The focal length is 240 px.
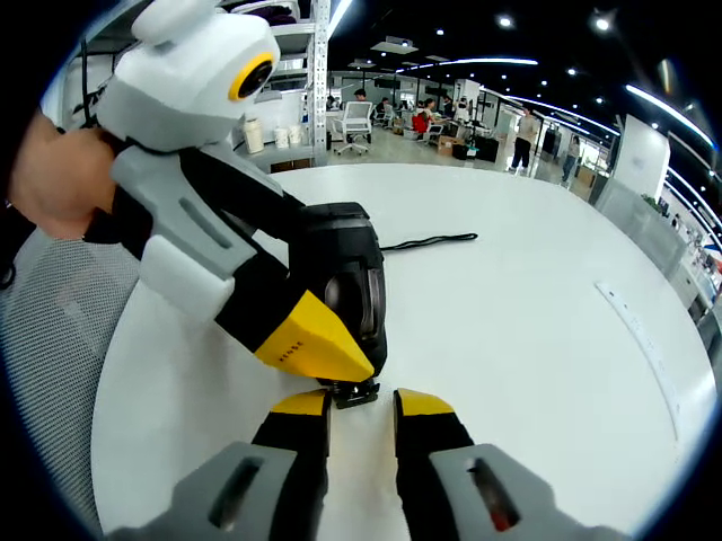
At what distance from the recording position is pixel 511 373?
0.14m

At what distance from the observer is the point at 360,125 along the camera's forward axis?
3175 millimetres

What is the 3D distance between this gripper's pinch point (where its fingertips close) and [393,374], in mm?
25

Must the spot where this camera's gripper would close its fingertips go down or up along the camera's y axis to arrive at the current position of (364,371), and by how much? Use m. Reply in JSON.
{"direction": "up", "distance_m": 0.020}

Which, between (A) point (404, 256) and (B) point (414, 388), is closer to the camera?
(B) point (414, 388)

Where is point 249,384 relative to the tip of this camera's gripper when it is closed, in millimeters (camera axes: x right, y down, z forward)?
(-80, 8, 8)

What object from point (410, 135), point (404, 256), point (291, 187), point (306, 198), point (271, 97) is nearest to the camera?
point (404, 256)

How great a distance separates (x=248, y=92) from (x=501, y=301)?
0.793ft

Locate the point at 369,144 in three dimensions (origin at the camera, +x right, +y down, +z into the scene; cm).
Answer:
(7.6, -250.9, 395.4)

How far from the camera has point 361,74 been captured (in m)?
4.25

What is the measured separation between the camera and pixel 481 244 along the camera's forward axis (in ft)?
0.88

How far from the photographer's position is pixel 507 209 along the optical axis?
36.4cm

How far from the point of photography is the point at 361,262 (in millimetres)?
108

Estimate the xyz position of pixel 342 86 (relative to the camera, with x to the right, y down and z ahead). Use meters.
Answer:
(-0.549, -4.612, 4.308)

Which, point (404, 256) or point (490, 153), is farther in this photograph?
point (490, 153)

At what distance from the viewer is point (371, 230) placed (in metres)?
0.12

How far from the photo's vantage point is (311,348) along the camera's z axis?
84 mm

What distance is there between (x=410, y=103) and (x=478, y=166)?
2.65m

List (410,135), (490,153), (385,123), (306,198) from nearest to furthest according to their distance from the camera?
1. (306,198)
2. (490,153)
3. (410,135)
4. (385,123)

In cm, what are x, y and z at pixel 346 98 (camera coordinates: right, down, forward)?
(-42.4, -414.7, 432.1)

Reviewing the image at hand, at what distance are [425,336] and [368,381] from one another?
63 mm

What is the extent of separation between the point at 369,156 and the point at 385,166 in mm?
3319

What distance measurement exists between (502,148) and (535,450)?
5.79m

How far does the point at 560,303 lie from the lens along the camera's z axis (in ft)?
0.64

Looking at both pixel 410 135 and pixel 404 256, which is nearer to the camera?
pixel 404 256

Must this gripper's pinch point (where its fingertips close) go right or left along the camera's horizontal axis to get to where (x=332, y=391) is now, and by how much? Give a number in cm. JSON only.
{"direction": "left", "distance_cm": 2.3}

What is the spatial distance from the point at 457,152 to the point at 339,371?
15.331ft
